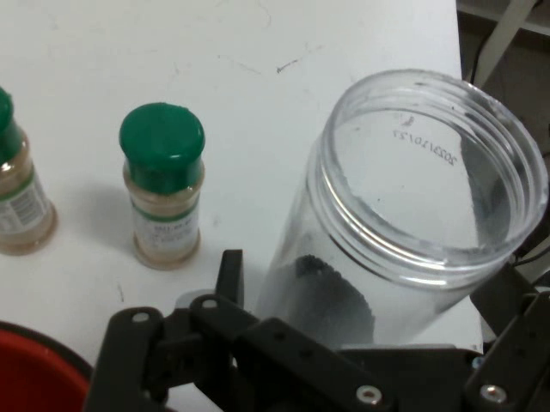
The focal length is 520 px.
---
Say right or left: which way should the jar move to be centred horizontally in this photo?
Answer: right
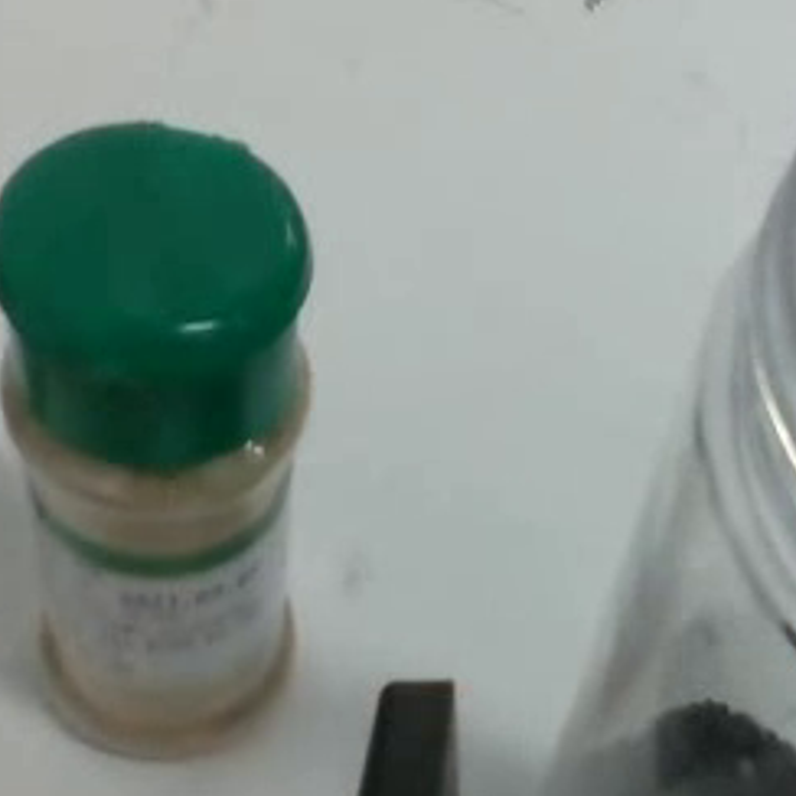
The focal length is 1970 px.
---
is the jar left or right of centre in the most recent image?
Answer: left
